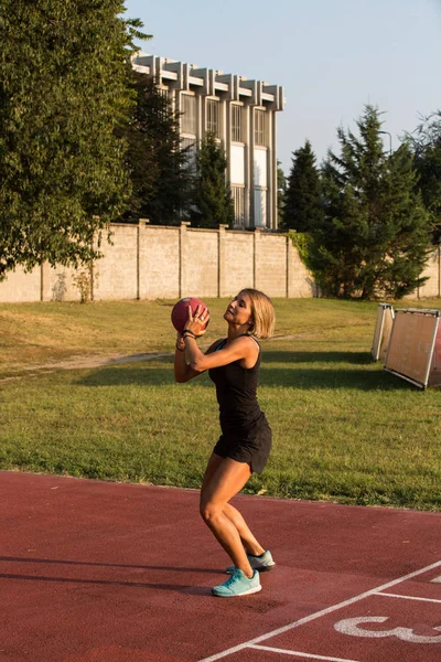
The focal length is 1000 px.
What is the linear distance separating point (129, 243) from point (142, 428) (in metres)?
32.7

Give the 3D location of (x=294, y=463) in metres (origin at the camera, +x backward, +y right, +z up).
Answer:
(-12.06, 0.89, -1.59)

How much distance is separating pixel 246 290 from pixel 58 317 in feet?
105

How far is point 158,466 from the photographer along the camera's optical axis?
12.0 metres

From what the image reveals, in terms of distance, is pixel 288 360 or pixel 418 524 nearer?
pixel 418 524

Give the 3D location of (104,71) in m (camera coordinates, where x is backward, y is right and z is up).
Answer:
(-28.27, -3.27, 7.30)

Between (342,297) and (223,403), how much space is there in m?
54.8

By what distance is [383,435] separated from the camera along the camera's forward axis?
14188 millimetres

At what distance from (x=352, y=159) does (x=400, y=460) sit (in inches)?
2093

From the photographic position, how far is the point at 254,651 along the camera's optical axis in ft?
18.5

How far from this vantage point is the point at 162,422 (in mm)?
15703

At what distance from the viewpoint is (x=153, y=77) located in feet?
219

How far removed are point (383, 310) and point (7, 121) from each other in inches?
431

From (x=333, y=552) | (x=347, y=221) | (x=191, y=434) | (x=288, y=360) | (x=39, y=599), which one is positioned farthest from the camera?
(x=347, y=221)

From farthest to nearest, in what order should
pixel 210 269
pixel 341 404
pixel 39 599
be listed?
1. pixel 210 269
2. pixel 341 404
3. pixel 39 599

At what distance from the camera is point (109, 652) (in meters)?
5.69

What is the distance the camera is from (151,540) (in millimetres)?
8531

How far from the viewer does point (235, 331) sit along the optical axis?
22.6 feet

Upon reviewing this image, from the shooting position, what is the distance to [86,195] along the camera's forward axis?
29.0 meters

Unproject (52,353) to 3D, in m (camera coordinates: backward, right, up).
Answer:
(-31.23, -5.23, -0.70)

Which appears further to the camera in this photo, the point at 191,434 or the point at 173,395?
the point at 173,395

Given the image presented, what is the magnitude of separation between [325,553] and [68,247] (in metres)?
21.4

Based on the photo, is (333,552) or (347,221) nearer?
(333,552)
